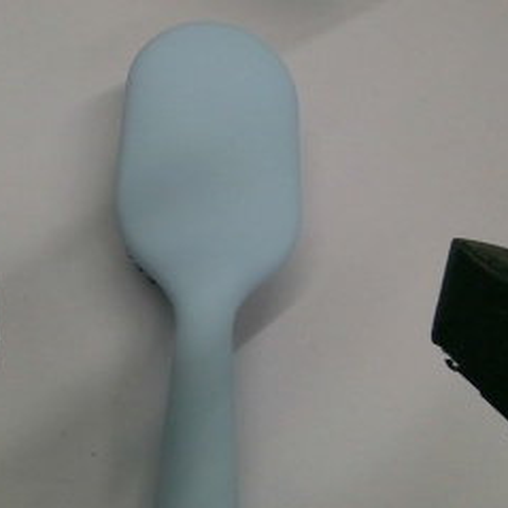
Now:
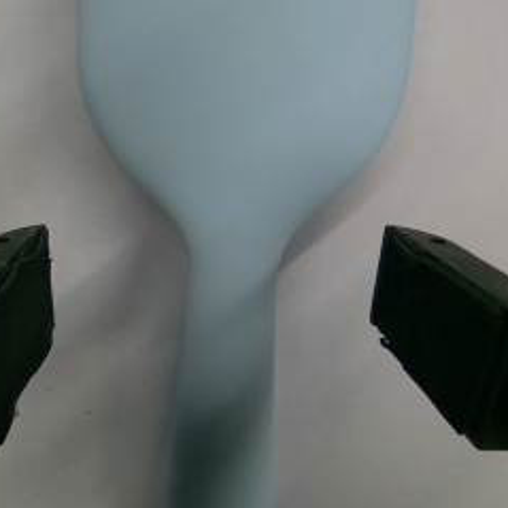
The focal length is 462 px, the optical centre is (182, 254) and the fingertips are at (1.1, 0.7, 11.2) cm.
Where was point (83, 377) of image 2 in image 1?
[91, 427]
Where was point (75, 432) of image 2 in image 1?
[77, 475]
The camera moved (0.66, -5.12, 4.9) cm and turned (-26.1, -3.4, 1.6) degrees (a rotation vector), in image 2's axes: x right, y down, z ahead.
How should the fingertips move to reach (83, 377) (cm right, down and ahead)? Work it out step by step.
Match in image 1: (91, 427)
Lens distortion: small
Without the rotation = (91, 427) rotated by (26.1, 3.4, -1.6) degrees = (126, 210)
Shift in y = 210 - 377 = -167 px
Pixels from centre = 210 - 254 = -44 px
Depth = (focal length × move down - pixels from centre × move ahead) / shift = (462 × (-5.12) - (-44) × 4.9) / (-167) = (-2365.44 - (-215.6)) / (-167) = -2149.84 / (-167) = 12.9 cm
Right of the camera = (x - centre x) × depth / focal length = (83 - 182) × 12.9 / 462 = -2.8 cm
Down from the camera = (y - centre y) × depth / focal length = (377 - 254) × 12.9 / 462 = 3.4 cm
Offset = (right, down, depth) - fingertips = (-2.8, 3.4, 12.9) - (1.1, 0.7, 11.2) = (-3.9, 2.7, 1.7) cm
Between the fingers? no
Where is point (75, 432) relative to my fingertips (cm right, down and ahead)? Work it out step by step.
Match in image 1: (77, 475)
Lens distortion: small
Without the rotation = (77, 475) rotated by (26.1, 3.4, -1.6) degrees = (117, 251)
Shift in y = 251 - 432 = -181 px
Pixels from centre = 251 - 254 = -3 px
Depth = (focal length × move down - pixels from centre × move ahead) / shift = (462 × (-5.12) - (-3) × 4.9) / (-181) = (-2365.44 - (-14.7)) / (-181) = -2350.74 / (-181) = 13.0 cm
Right of the camera = (x - centre x) × depth / focal length = (75 - 182) × 13.0 / 462 = -3.0 cm
Down from the camera = (y - centre y) × depth / focal length = (432 - 254) × 13.0 / 462 = 5.0 cm
Offset = (right, down, depth) - fingertips = (-3.0, 5.0, 13.0) - (1.1, 0.7, 11.2) = (-4.1, 4.3, 1.8) cm
Between the fingers? no
